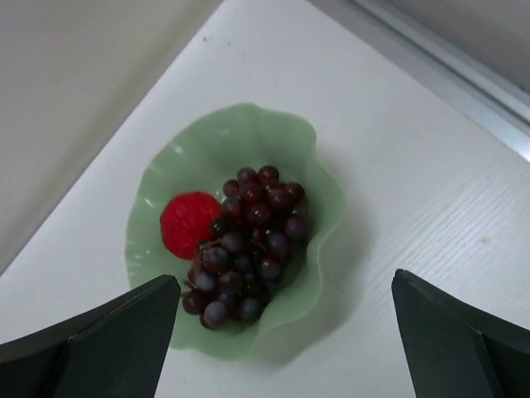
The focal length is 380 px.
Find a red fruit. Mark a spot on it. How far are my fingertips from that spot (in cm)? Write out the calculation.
Where the fingertips would meet: at (284, 282), depth ~ 14.9 cm
Red fruit: at (187, 215), depth ~ 33.9 cm
Ahead = object depth - fingertip depth = 33.9 - 14.9 = 19.0 cm
Right of the fingertips ~ -9.4 cm
Down from the fingertips ~ -3.6 cm
Total distance = sqrt(ahead**2 + right**2 + down**2) = sqrt(19.0**2 + (-9.4)**2 + (-3.6)**2) = 21.5 cm
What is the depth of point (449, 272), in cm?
29.5
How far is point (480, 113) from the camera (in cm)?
32.2
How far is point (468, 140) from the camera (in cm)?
31.0
